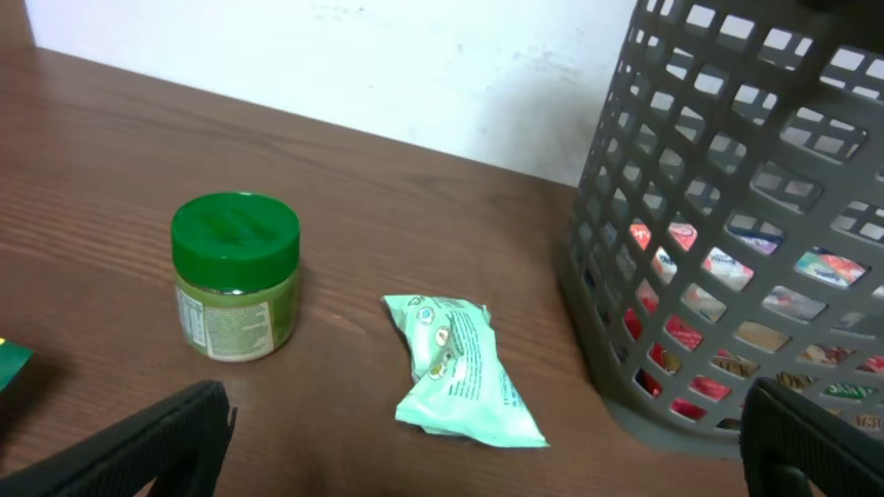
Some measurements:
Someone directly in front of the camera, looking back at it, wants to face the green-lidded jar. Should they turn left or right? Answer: Right.
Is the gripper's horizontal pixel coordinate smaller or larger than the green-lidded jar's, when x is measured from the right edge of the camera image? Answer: Smaller.
